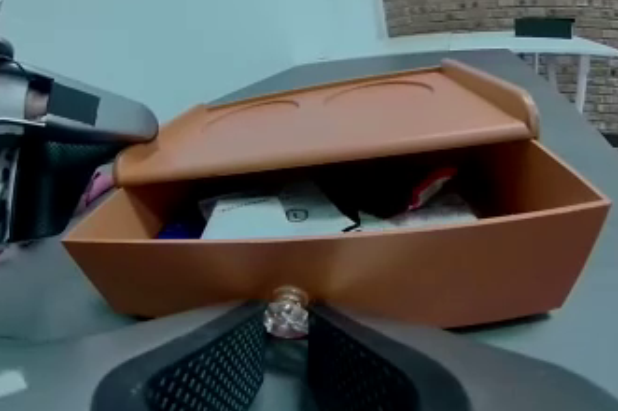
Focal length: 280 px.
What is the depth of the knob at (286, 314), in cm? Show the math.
Actual size ≈ 1.7 cm
Edges: (286, 286), (286, 339)
Size in pixels = 339 - 286 = 53 px
Distance = focal length · actual size / size in pixels = 280 · 1.7 / 53 = 9.0 cm
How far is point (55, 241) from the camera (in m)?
0.244
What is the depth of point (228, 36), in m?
0.787
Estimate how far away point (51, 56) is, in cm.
41.3
